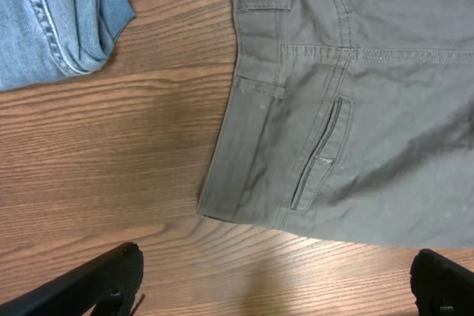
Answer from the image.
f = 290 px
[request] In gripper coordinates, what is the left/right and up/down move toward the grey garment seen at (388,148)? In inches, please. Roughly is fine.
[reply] Shift 5 inches to the right and 2 inches down.
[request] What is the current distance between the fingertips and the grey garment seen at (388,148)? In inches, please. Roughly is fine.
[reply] That's about 10 inches.
